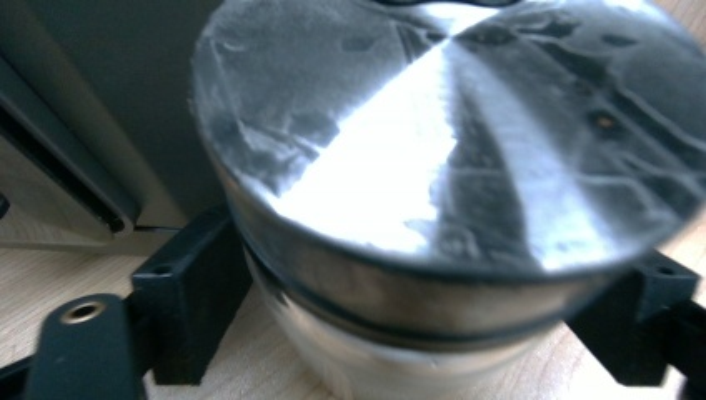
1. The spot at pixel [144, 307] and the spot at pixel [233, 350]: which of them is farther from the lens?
the spot at pixel [233, 350]
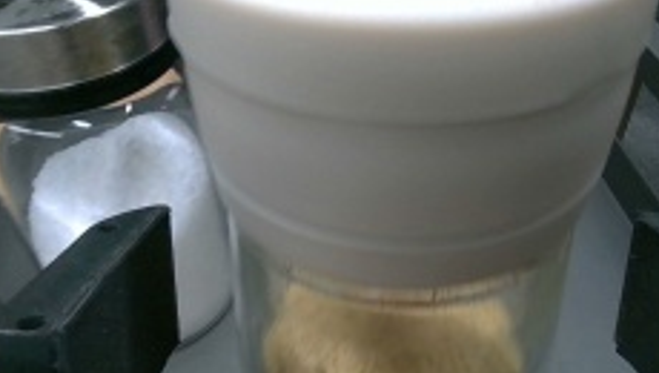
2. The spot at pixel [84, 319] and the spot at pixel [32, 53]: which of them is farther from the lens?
the spot at pixel [32, 53]
